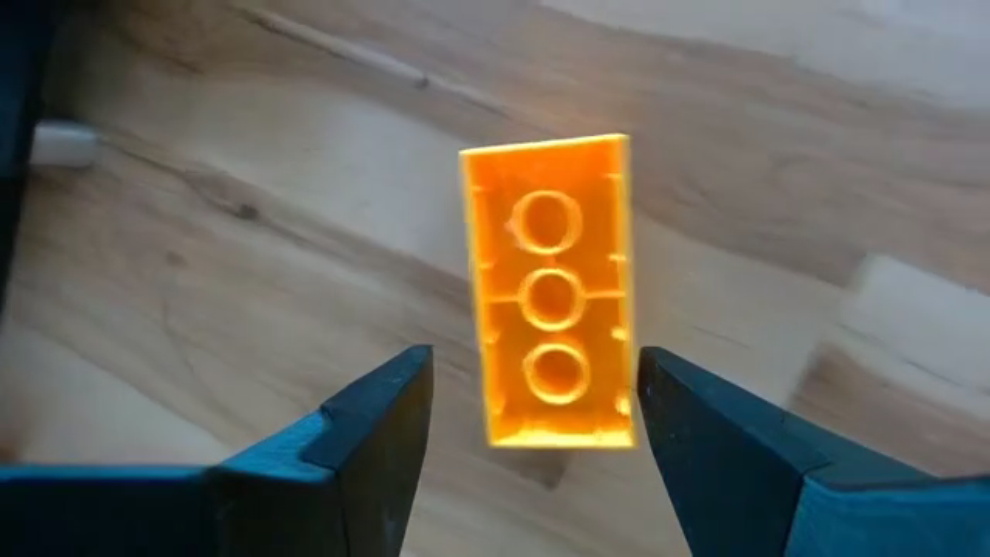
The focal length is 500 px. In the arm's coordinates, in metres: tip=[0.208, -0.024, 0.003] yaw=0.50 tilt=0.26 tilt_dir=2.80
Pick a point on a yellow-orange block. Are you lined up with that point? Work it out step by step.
Yellow-orange block: at (551, 294)
Spot straight below the gripper: (544, 370)
Gap right in the picture ≈ 0.002 m
Gap up in the picture ≈ 0.017 m
Picture right, in the arm's axes = (cos(yaw), sin(yaw)) = (cos(0.50), sin(0.50)) = (0.878, 0.479)
Picture up, in the arm's axes = (-sin(yaw), cos(yaw)) = (-0.479, 0.878)
Move = gap right × picture right + gap up × picture up = 0.002 × (0.878, 0.479) + 0.017 × (-0.479, 0.878) = (-0.006, 0.016) m
Target = tip + move = (0.208, -0.024) + (-0.006, 0.016) = (0.202, -0.008) m
Length of the move = √((-0.006)² + 0.016²) = 0.017 m
Lined up (within 0.02 m)? 0.017 < 0.02, so yes
